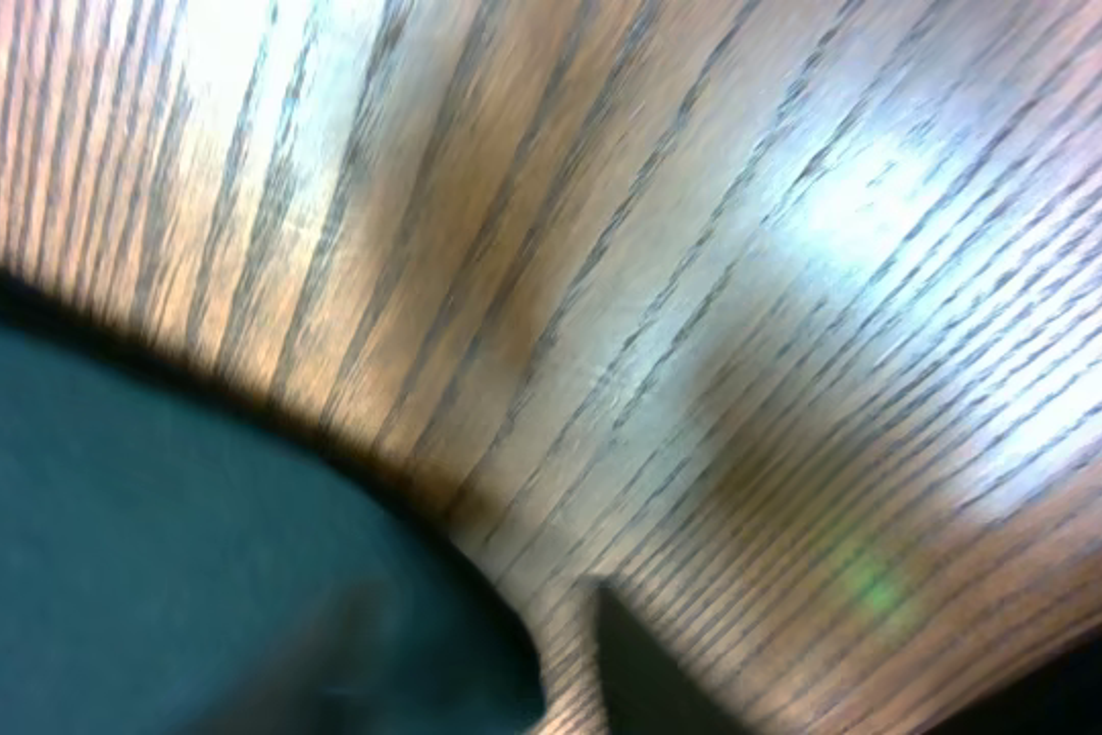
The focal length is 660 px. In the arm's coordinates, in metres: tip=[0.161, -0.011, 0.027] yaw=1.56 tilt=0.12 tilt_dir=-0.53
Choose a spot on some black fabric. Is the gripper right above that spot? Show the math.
Black fabric: pixel (117, 570)
Going straight down, the gripper lands at: (487, 450)
Error right in the picture ≈ -0.085 m
Error up in the picture ≈ -0.039 m
Picture right, in the arm's axes = (cos(yaw), sin(yaw)) = (cos(1.56), sin(1.56)) = (0.011, 1.000)
Picture up, in the arm's axes = (-sin(yaw), cos(yaw)) = (-1.000, 0.011)
Move = error right * picture right + error up * picture up = -0.085 * (0.011, 1.000) + (-0.039) * (-1.000, 0.011) = (0.038, -0.085) m
Target = tip + move = (0.161, -0.011) + (0.038, -0.085) = (0.199, -0.096) m
Distance to move = sqrt(0.038^2 + (-0.085)^2) = 0.093 m
Lined up (within 0.02 m)? 0.093 >= 0.02, so no
